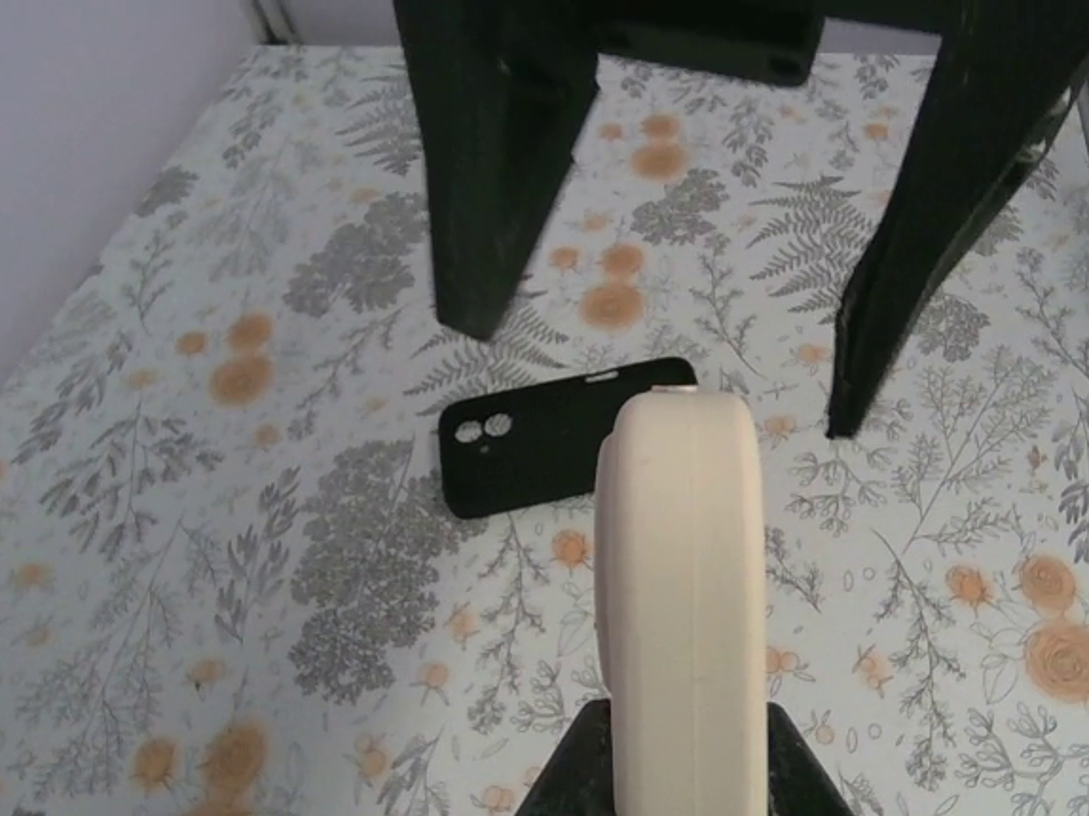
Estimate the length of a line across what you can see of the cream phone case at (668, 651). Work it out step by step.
Physical size ≈ 1.3 cm
Endpoints: (600, 652), (764, 650)
Size in the image = sqrt((764 - 600)^2 + (652 - 650)^2) = 164 px
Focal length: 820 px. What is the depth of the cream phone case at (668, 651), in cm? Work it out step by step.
Depth = focal length * physical size / size in the image = 820 * 1.3 / 164 = 6.5 cm
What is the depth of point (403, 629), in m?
0.42
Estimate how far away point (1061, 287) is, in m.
0.52
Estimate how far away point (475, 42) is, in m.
0.14
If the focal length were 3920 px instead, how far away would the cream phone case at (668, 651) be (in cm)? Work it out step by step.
Depth = focal length * physical size / size in the image = 3920 * 1.3 / 164 = 31.1 cm
